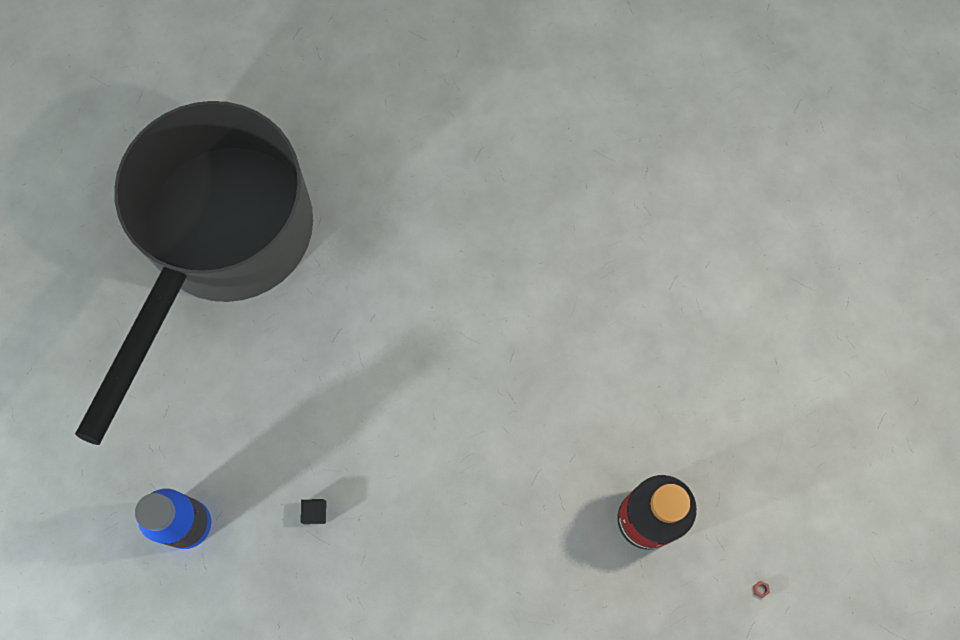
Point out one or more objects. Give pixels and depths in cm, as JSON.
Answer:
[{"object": "bottle", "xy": [173, 519], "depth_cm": 91.9}, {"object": "cube", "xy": [313, 511], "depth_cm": 99.4}]

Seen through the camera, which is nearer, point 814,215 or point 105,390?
point 105,390

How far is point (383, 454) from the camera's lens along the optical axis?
103.0cm

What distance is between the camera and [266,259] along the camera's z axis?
1002mm

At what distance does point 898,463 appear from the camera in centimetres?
102.7

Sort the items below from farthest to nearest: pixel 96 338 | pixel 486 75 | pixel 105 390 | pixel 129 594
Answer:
pixel 486 75 → pixel 96 338 → pixel 129 594 → pixel 105 390

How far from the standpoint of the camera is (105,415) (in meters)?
0.92

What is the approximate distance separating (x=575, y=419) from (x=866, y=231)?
0.35 metres

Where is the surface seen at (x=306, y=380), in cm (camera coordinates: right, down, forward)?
(-16.6, 5.8, 104.9)

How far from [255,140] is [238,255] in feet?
0.38

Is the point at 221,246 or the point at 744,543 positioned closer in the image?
the point at 744,543

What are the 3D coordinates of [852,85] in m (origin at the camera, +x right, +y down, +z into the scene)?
(0.385, -0.242, 1.134)

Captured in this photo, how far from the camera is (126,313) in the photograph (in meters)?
1.07

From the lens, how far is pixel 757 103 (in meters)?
1.13

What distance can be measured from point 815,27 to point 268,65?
0.57 meters

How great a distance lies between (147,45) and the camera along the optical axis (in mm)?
1148

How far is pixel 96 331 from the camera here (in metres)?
1.06

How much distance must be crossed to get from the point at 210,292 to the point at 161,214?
11.2 centimetres
